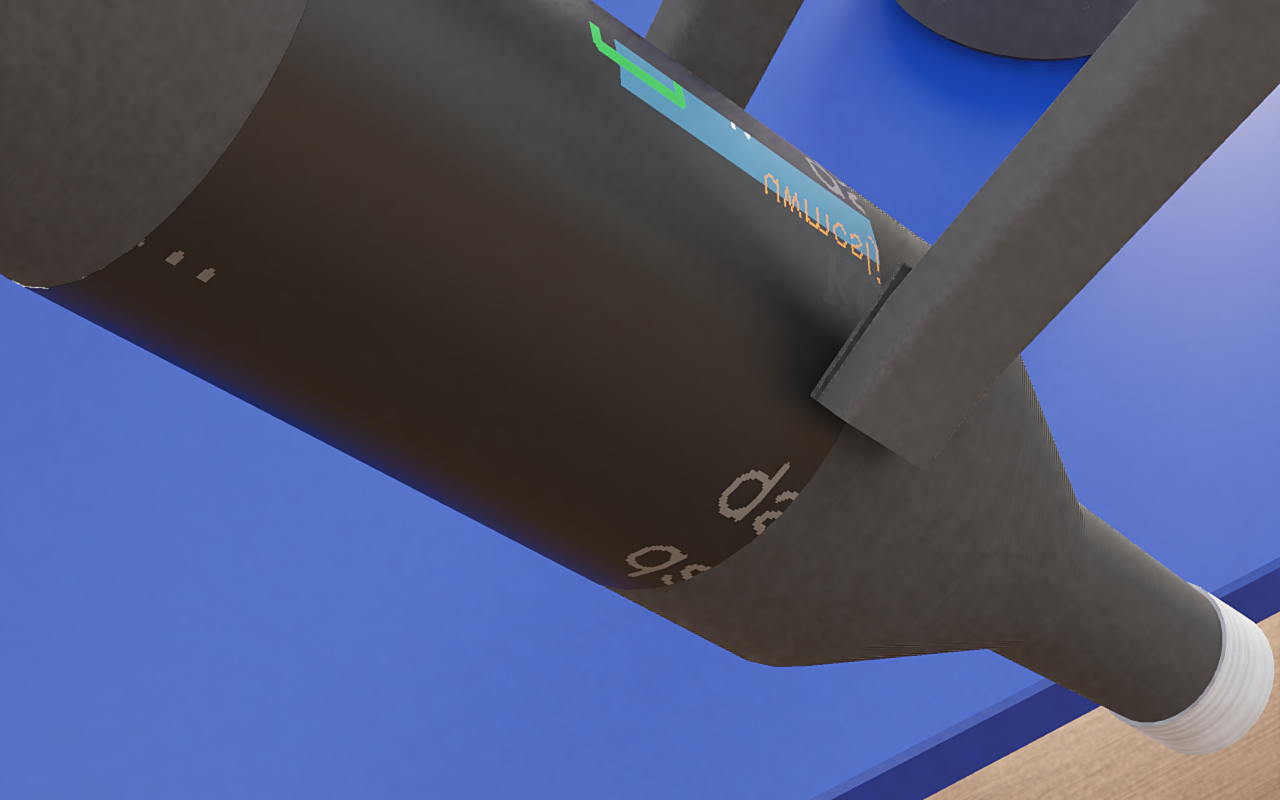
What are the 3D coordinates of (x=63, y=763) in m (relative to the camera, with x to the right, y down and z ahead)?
(-0.155, 0.098, 0.682)

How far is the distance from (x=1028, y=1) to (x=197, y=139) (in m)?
0.642

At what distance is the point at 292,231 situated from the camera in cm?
32.2

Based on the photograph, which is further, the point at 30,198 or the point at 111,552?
the point at 111,552

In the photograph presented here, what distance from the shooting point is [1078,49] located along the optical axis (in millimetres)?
928

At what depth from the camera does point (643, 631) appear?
0.726 m

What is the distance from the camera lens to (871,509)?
0.387 metres

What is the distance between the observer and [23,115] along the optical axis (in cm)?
30.0

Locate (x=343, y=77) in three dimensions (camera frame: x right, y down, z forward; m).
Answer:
(-0.037, -0.040, 0.317)

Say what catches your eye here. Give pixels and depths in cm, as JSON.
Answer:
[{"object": "bottle", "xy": [572, 326], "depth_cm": 34.7}]

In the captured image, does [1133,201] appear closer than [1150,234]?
Yes

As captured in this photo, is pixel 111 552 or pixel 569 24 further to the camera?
pixel 111 552

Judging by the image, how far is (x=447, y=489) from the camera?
37.1 centimetres

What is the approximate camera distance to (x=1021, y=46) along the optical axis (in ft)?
3.035

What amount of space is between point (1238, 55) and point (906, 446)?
7.3 centimetres

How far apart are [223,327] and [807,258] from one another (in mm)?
90

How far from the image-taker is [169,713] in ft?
2.285

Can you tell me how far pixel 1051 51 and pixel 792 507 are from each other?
1.899 ft
